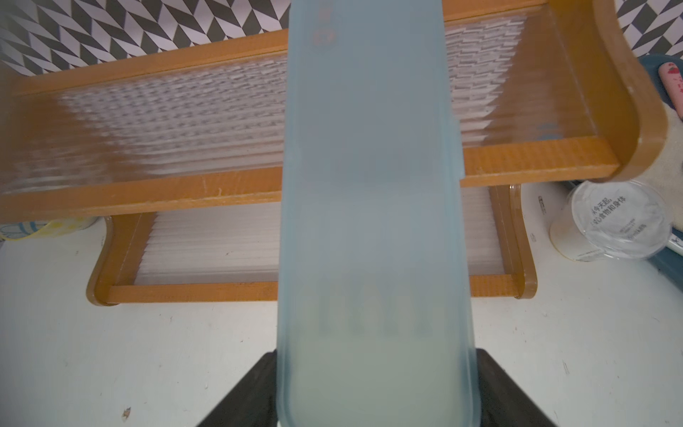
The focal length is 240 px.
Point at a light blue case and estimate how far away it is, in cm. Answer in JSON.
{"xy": [378, 70], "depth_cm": 11.0}
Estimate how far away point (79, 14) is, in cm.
28.6
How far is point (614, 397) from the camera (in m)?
0.206
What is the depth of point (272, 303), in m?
0.279
